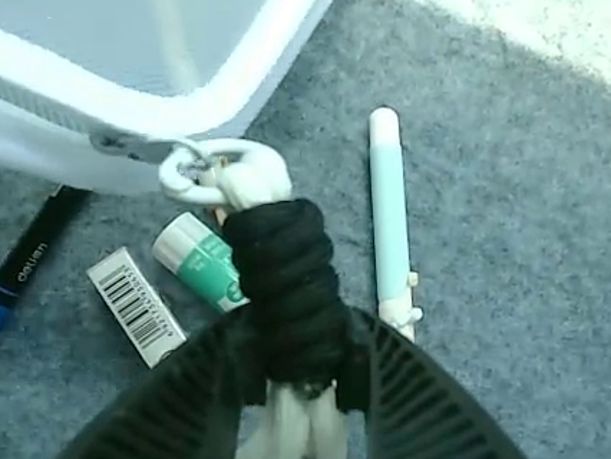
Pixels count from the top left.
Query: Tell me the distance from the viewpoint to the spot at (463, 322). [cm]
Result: From the lens, the spot at (463, 322) is about 23.7 cm away.
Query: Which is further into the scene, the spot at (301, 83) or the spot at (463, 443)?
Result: Of the spot at (301, 83) and the spot at (463, 443), the more remote from the camera is the spot at (301, 83).
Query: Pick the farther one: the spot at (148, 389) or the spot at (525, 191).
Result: Looking at the spot at (148, 389) and the spot at (525, 191), the one further back is the spot at (525, 191).
